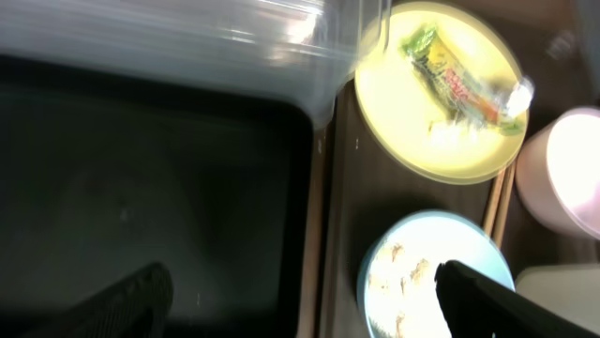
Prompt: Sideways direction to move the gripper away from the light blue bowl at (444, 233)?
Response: Left

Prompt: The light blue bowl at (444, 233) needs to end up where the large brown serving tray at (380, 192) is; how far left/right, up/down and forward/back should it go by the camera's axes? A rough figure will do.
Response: Left 0.05 meters / up 0.04 meters / forward 0.01 meters

